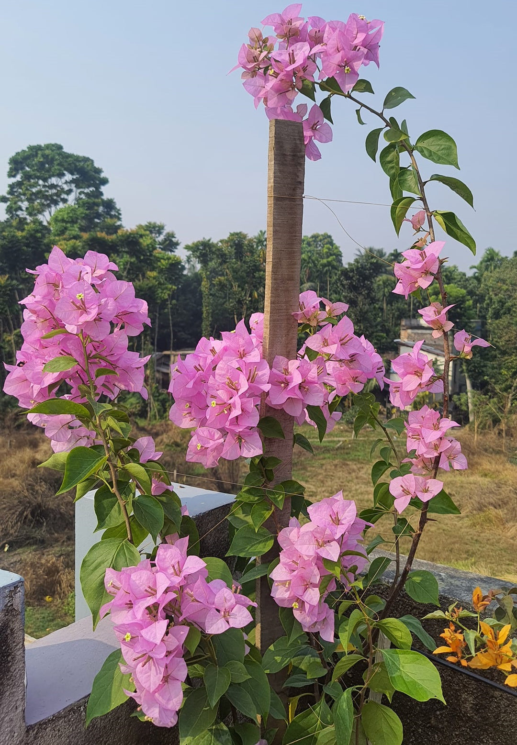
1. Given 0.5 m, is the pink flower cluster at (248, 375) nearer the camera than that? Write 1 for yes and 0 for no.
0
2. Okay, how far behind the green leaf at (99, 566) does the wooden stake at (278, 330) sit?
0.184 m.
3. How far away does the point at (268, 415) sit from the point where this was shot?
1.212 m.
